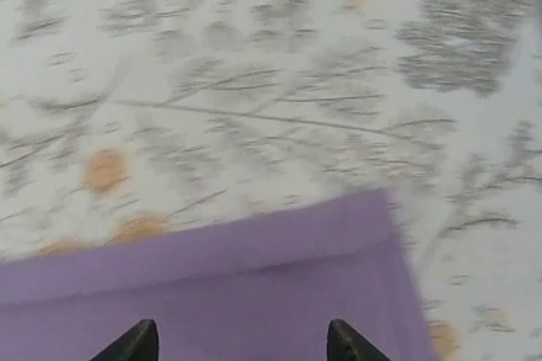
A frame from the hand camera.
Operator: Based on the image, should the gripper go right or left to line up with the floral cloth seen at (18, 79)?
(1) right
(2) left
Robot: 2
Operator: Does 100 mm of forward motion undershoot the floral cloth seen at (18, 79), in terms of where the gripper's fingertips end up?
(1) No
(2) Yes
Robot: 2
